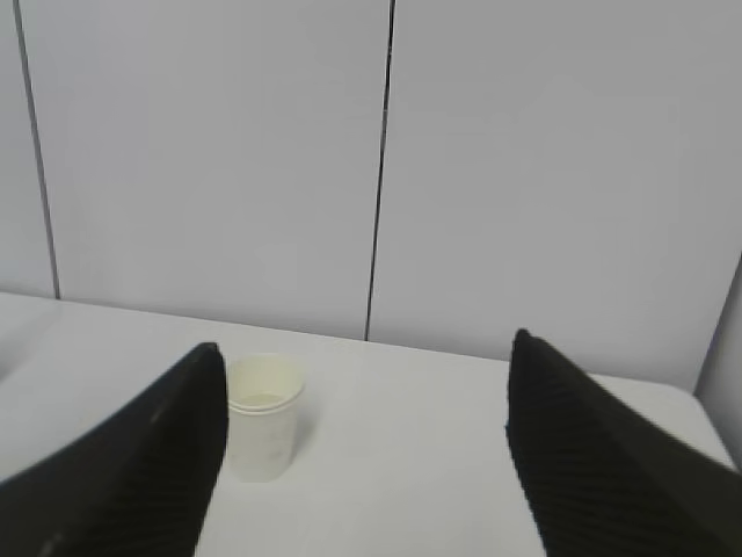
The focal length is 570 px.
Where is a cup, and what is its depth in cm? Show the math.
Position in the image: (263, 382)
Endpoints: (265, 354), (265, 480)
Span in the image = 480 - 354 = 126 px
Actual span ≈ 10.5 cm
Depth = focal length × actual span / span in the image = 570 × 10.5 / 126 = 47.5 cm
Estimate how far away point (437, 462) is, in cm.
52.4
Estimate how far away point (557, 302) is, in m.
0.669
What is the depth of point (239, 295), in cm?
72.1
